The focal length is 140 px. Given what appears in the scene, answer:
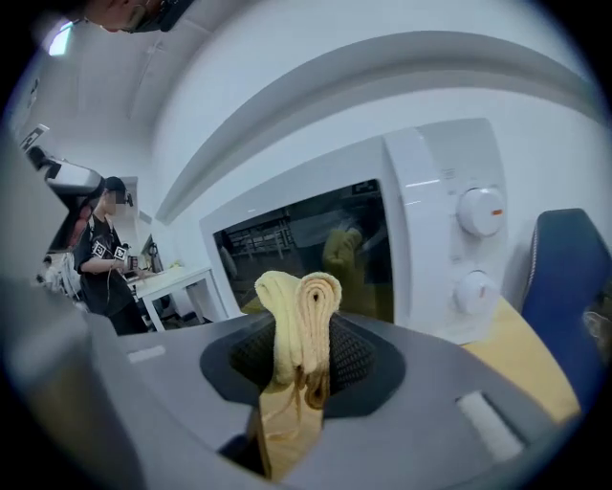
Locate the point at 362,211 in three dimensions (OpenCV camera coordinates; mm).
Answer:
(52, -27, 126)

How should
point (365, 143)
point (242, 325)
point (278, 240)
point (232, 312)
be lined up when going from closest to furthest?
point (242, 325)
point (365, 143)
point (278, 240)
point (232, 312)

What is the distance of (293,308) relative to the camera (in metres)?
0.10

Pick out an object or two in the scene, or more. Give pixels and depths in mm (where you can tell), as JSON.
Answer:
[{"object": "knob panel", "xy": [478, 250]}, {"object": "white desk", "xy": [177, 284], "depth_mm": 810}]

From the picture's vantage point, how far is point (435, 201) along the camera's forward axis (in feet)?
0.28

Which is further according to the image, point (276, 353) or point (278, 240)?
point (278, 240)

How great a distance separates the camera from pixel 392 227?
0.12 metres

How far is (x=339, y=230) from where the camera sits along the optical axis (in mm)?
140

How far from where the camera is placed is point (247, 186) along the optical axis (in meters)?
0.73

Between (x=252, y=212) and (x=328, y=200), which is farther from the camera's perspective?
(x=252, y=212)

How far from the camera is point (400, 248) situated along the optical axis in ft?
0.38

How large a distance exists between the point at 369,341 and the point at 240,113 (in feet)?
2.73

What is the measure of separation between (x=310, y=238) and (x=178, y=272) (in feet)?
4.73

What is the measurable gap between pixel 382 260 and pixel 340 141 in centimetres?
54.0

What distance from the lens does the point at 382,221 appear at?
119 millimetres

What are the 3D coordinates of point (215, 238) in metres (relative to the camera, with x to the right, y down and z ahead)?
(-0.164, -0.003, 0.235)

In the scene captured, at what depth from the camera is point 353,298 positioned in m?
0.15

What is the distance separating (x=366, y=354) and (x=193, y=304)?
213.8 centimetres
